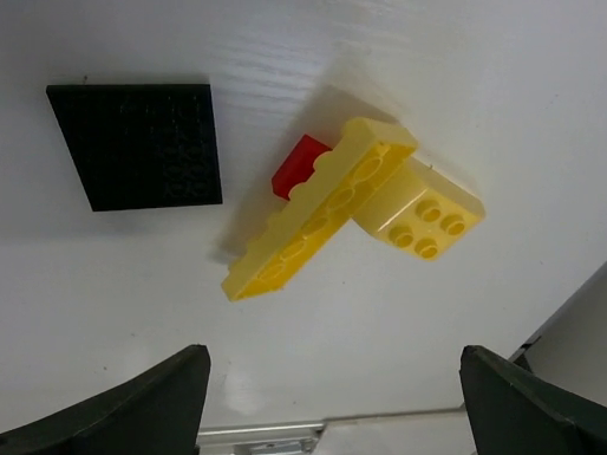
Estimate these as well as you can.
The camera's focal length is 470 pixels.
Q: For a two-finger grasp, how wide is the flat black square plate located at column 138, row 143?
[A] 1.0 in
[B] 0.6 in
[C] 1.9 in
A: C
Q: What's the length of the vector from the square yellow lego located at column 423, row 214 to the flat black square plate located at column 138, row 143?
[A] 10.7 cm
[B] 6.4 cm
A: A
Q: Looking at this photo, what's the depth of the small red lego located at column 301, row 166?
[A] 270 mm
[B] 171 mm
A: B
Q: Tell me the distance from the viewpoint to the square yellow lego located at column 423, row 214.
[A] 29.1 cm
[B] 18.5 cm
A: B
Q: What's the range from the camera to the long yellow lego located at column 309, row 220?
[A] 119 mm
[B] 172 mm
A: B
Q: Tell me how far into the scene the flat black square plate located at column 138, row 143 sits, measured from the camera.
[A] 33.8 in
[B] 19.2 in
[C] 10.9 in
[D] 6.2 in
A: D
